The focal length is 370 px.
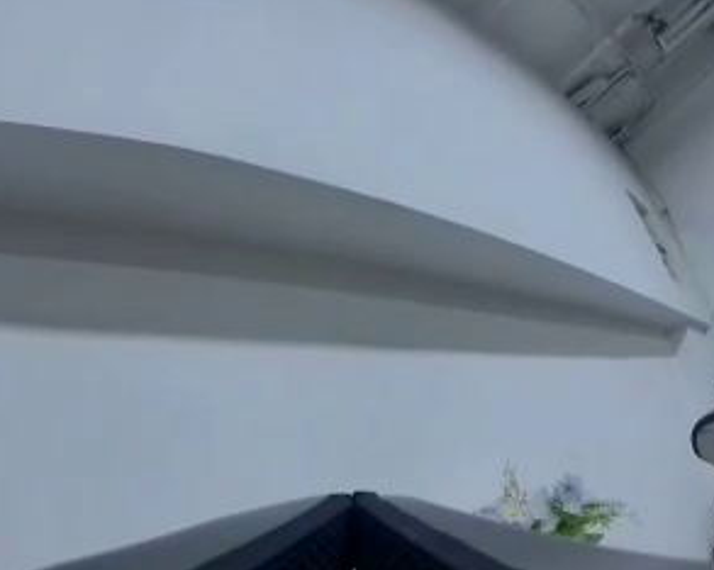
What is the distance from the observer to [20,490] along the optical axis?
0.26m

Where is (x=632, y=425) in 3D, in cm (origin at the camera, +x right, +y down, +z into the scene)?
(87.3, 42.7, 96.0)

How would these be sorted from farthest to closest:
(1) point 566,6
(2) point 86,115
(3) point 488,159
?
(1) point 566,6, (3) point 488,159, (2) point 86,115

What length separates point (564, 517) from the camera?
35.2 cm

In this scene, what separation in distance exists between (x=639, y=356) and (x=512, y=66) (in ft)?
4.71

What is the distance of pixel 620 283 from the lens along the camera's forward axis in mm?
935

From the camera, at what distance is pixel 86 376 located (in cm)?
35.6

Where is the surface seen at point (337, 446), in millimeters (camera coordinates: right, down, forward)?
(-26, 221, 472)

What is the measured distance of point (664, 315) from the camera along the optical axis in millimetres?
1335

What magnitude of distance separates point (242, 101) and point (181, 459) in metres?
0.46

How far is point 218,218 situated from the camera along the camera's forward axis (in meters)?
0.49

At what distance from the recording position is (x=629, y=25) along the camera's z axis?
1626 mm

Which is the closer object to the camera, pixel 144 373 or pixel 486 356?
pixel 144 373

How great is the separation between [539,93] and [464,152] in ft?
4.26

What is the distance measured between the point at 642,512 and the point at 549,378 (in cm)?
55.7

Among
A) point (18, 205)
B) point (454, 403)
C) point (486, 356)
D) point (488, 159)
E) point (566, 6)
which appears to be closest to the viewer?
point (18, 205)

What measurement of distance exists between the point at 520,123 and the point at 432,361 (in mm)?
915

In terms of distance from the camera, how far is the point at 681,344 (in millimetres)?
1542

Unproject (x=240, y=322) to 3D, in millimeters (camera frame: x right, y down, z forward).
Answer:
(-162, 51, 491)

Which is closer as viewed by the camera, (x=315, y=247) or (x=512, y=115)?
(x=315, y=247)

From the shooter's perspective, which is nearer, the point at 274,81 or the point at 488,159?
the point at 274,81

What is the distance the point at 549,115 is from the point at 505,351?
126.9cm

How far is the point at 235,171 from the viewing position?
0.42 metres
